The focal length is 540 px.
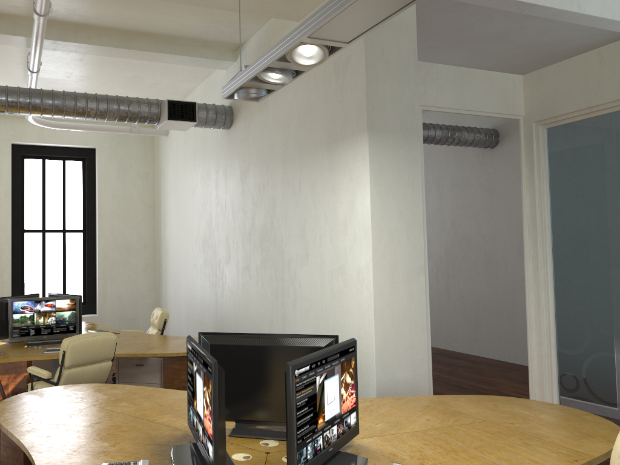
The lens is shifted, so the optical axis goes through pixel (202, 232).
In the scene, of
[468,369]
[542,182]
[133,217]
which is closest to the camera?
[542,182]

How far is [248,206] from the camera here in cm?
667

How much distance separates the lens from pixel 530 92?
16.4 ft

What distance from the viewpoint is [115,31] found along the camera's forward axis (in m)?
6.38

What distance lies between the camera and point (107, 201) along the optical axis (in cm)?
1063

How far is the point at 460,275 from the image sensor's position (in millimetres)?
9456

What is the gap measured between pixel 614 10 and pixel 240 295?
510 centimetres

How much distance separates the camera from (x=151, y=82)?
826cm

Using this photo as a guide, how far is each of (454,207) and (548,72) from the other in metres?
5.03

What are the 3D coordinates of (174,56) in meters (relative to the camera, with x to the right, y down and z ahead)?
(-0.36, -2.23, 6.82)

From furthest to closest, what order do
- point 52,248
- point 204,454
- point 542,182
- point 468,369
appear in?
point 52,248 → point 468,369 → point 542,182 → point 204,454

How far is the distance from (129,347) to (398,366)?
9.51ft

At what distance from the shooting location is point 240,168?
6.90 metres

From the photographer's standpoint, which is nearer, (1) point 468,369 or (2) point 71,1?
(2) point 71,1

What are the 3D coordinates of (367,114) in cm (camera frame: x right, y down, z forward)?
(137, -98, 446)

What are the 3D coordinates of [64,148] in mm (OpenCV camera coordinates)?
(-2724, -1652, 10578)

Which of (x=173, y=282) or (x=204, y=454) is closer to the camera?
(x=204, y=454)

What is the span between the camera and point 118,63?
7425 mm

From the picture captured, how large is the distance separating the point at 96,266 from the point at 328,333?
6518mm

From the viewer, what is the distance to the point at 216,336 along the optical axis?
3143mm

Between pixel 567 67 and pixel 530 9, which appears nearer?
pixel 567 67

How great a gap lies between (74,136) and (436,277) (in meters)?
7.39

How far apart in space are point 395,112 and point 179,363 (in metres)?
3.27
